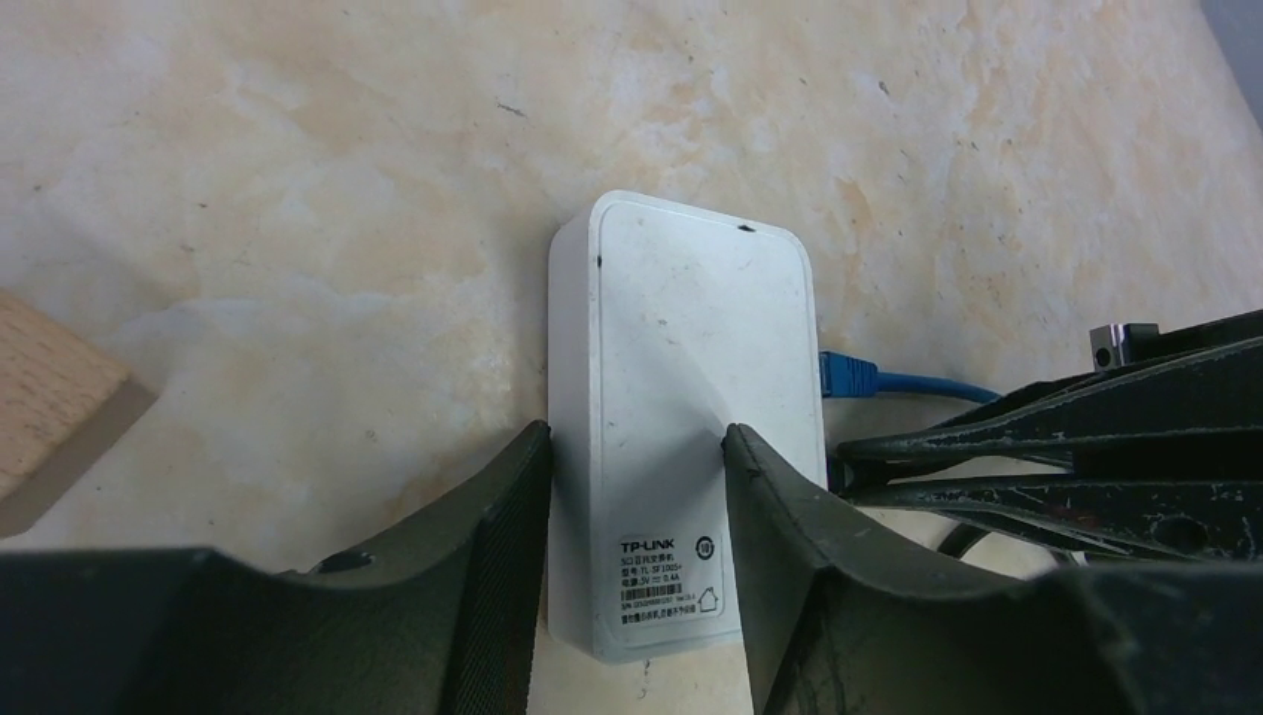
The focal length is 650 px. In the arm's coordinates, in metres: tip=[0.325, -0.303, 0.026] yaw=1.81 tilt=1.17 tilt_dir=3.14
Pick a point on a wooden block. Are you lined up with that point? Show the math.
Wooden block: at (72, 401)
Going straight down, the gripper lands at: (641, 441)
Offset right in the image: about -0.100 m
Offset up in the image: about -0.001 m
Image right, in the arm's axes = (cos(yaw), sin(yaw)) = (cos(1.81), sin(1.81)) = (-0.237, 0.972)
Image up, in the arm's axes = (-sin(yaw), cos(yaw)) = (-0.972, -0.237)
Move = offset right * image right + offset up * image up = -0.100 * (-0.237, 0.972) + (-0.001) * (-0.972, -0.237) = (0.025, -0.097) m
Target = tip + move = (0.325, -0.303) + (0.025, -0.097) = (0.350, -0.400) m
Distance to move = sqrt(0.025^2 + (-0.097)^2) = 0.100 m
Lined up (within 0.02 m)? 0.100 >= 0.02, so no
